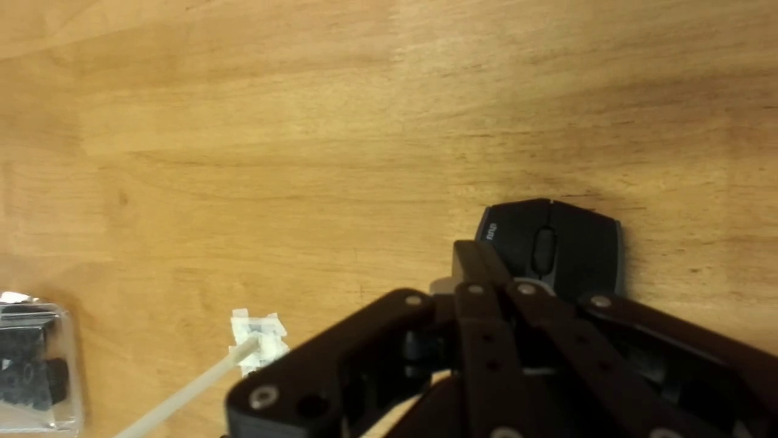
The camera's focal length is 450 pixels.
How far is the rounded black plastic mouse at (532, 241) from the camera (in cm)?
18.2
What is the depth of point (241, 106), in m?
0.260
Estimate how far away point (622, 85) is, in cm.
18.2
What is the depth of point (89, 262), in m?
0.337
